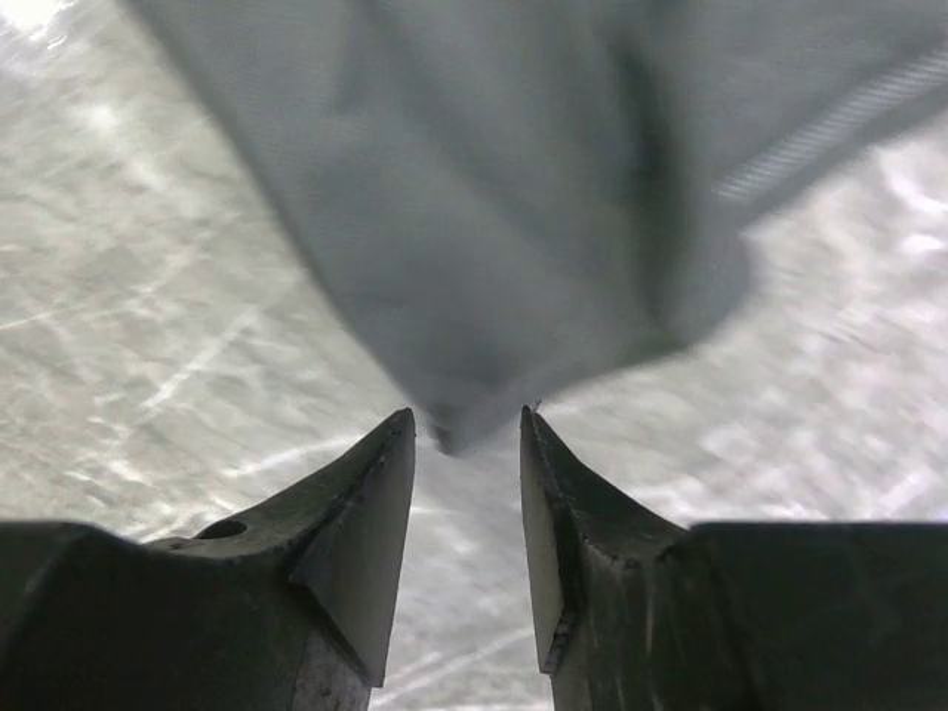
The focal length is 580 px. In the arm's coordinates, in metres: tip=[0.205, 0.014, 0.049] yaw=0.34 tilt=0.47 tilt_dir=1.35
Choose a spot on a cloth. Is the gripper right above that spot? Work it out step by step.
Cloth: pixel (519, 185)
Going straight down, the gripper lands at: (435, 352)
Offset right in the picture ~ 0.026 m
Offset up in the picture ~ 0.050 m
Picture right, in the arm's axes = (cos(yaw), sin(yaw)) = (cos(0.34), sin(0.34)) = (0.943, 0.333)
Picture up, in the arm's axes = (-sin(yaw), cos(yaw)) = (-0.333, 0.943)
Move = offset right * picture right + offset up * picture up = 0.026 * (0.943, 0.333) + 0.050 * (-0.333, 0.943) = (0.008, 0.056) m
Target = tip + move = (0.205, 0.014) + (0.008, 0.056) = (0.213, 0.070) m
Distance to move = sqrt(0.008**2 + 0.056**2) = 0.057 m
Lined up (within 0.02 m)? 0.057 >= 0.02, so no
